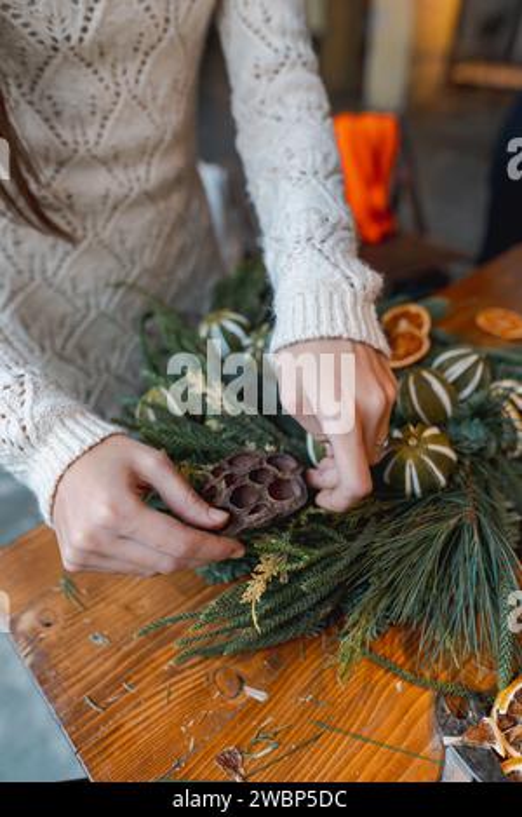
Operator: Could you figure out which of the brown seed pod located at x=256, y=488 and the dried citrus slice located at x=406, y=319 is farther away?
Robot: dried citrus slice
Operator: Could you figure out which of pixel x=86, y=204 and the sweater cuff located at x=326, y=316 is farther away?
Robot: pixel x=86, y=204
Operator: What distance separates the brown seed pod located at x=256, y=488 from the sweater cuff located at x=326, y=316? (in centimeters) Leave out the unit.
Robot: 14.0
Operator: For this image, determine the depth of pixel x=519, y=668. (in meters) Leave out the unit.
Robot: 0.627
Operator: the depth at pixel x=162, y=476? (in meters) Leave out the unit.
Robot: 0.617
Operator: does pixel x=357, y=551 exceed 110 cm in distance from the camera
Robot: No
